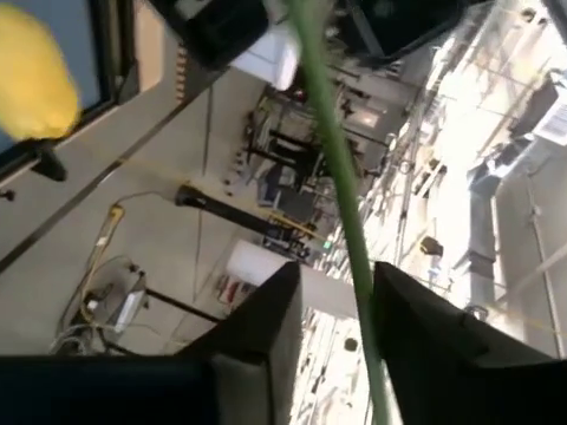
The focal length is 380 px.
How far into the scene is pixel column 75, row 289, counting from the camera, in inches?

About 108.5 in.

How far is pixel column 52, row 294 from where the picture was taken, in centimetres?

About 249.8 cm.

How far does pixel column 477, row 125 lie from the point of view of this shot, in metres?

About 4.422 m.

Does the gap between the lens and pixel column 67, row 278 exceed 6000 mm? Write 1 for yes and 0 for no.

0

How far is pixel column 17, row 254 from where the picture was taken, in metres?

About 2.042 m.

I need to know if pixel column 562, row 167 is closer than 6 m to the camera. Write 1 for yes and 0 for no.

1

